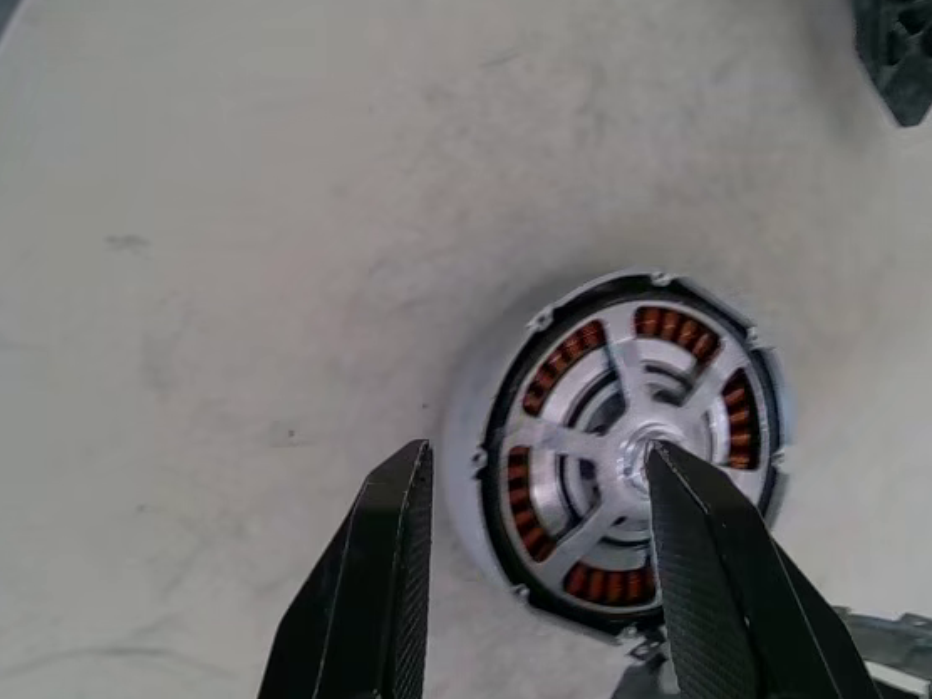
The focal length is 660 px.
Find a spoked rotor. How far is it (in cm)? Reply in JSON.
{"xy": [592, 440], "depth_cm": 16.6}
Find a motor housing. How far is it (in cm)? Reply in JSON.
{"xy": [468, 468], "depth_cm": 16.3}
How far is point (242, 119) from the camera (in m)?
0.161
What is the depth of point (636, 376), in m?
0.170
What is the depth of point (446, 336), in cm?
18.3
